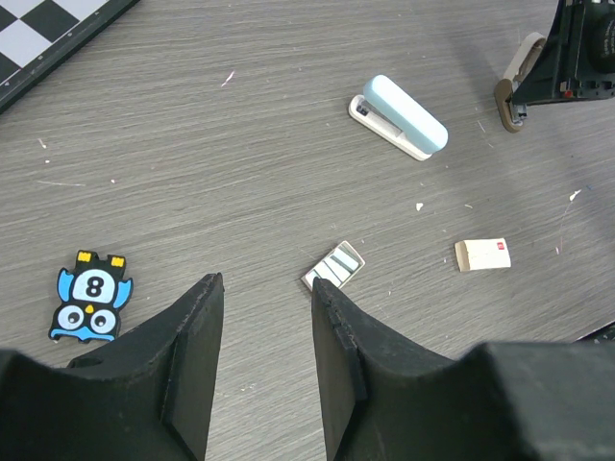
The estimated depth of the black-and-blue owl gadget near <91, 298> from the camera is 30 centimetres.
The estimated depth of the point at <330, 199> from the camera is 42 centimetres.
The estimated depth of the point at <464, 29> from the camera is 57 centimetres.
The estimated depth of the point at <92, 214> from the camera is 33 centimetres.
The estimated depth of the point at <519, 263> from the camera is 48 centimetres.
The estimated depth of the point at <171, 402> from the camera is 7 centimetres.
